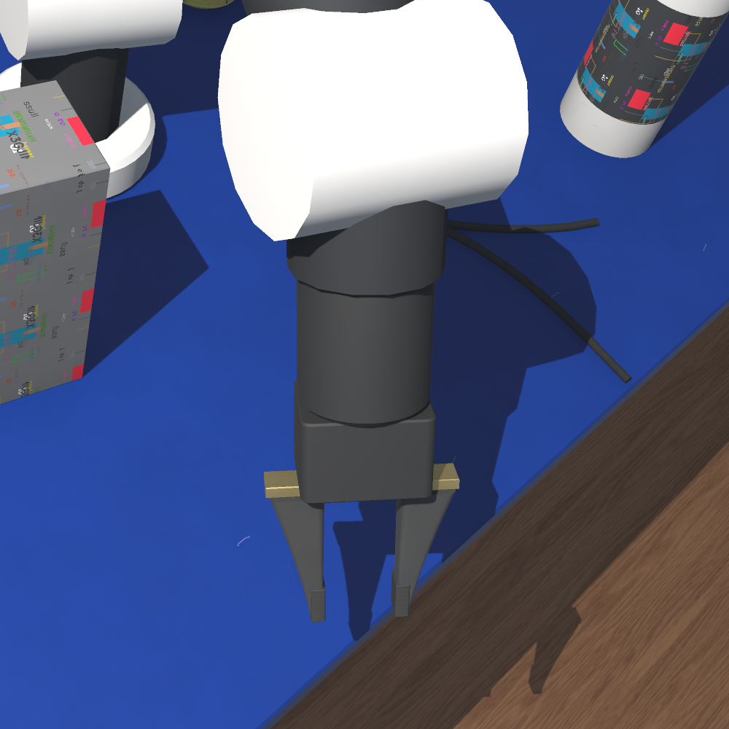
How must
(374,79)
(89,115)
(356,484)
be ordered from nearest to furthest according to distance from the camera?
1. (374,79)
2. (356,484)
3. (89,115)

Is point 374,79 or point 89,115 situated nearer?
point 374,79

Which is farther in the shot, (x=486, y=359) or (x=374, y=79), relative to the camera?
(x=486, y=359)

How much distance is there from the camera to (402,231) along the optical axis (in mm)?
546

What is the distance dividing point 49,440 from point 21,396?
3.6 centimetres

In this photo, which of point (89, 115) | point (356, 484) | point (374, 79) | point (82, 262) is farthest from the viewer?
point (89, 115)

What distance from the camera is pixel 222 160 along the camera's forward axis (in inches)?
39.07

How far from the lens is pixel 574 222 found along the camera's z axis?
1.042 m

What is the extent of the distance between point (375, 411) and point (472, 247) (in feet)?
1.435

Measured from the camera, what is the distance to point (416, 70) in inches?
20.33

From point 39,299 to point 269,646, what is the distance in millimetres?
247

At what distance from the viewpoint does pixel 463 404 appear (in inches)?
35.87

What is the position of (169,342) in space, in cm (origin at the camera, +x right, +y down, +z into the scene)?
(-13.4, -1.5, 87.9)

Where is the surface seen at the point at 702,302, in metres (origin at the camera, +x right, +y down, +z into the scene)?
(0.273, -0.050, 1.035)

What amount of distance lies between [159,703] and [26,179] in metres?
0.301

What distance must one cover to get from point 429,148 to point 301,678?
368mm

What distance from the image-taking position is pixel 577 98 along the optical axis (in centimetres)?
109.9

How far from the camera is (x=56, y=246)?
2.356 feet

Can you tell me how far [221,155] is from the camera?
995 mm

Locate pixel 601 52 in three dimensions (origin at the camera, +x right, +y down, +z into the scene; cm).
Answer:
(19.5, -25.8, 105.8)

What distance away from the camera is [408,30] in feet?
1.719

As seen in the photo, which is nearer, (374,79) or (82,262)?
(374,79)

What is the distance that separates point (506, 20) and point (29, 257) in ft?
2.062
